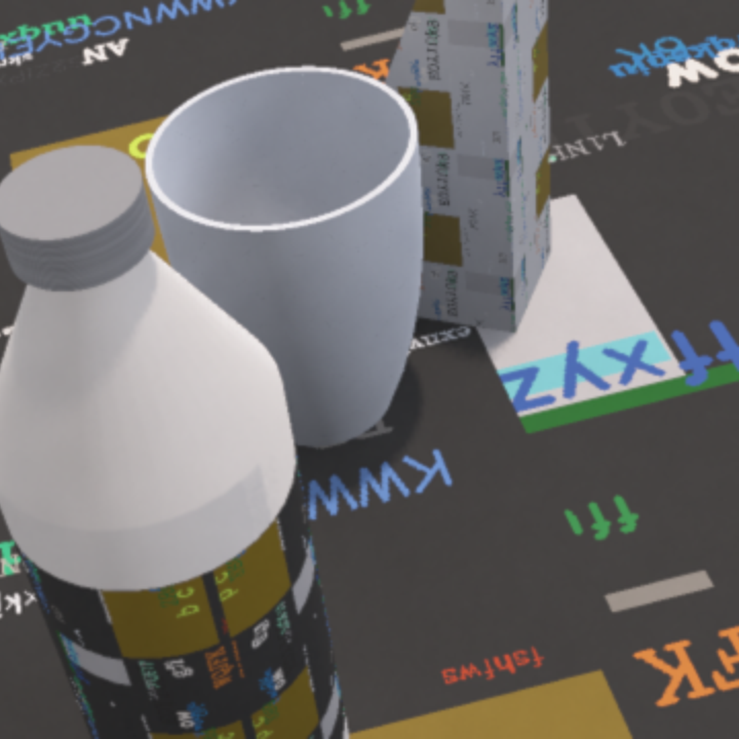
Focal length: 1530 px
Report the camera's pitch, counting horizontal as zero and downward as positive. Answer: 44°
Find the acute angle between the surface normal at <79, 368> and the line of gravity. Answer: 62°
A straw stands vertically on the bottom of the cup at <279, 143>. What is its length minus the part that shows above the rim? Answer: 0.105 m
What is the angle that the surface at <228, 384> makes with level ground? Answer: 62°
